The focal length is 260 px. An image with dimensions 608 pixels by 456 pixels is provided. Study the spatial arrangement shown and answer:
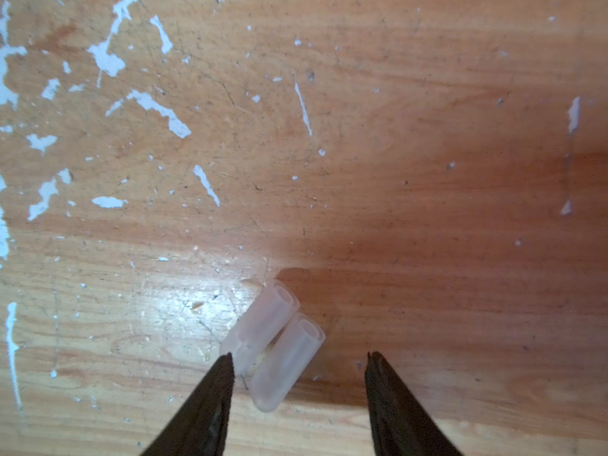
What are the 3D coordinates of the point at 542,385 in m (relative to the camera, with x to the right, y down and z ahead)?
(0.099, 0.061, 0.109)

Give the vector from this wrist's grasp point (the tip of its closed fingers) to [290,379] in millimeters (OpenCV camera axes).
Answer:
(-3, 11, 12)

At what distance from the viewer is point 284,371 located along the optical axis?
0.108 meters

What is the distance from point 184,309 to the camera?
4.61 inches

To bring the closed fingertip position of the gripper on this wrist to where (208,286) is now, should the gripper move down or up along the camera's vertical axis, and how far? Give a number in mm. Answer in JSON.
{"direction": "up", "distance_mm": 23}

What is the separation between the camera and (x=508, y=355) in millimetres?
109

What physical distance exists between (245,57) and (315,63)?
0.029 m

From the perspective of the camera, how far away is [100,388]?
12.4 centimetres

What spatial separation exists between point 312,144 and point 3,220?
5.89 inches

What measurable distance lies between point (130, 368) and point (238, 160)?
0.346 feet

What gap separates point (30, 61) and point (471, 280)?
212 mm

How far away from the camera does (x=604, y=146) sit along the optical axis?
99 mm

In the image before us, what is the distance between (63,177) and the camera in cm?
11.5

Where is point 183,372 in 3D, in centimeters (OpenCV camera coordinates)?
(-5.6, 6.3, 12.0)

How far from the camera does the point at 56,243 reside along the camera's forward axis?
0.389 ft

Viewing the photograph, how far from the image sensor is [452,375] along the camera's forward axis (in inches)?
4.39

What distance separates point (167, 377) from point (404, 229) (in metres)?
0.125

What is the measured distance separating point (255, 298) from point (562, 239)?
0.417 feet

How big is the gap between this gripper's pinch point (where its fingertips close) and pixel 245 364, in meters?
0.032

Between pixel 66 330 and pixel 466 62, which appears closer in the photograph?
pixel 466 62

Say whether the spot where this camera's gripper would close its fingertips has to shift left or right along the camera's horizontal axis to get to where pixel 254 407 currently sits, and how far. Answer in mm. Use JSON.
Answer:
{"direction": "left", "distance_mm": 21}

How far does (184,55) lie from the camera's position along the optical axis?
10.6 centimetres

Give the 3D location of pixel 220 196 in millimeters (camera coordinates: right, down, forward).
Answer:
(-37, -13, 111)

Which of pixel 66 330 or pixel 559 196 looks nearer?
pixel 559 196
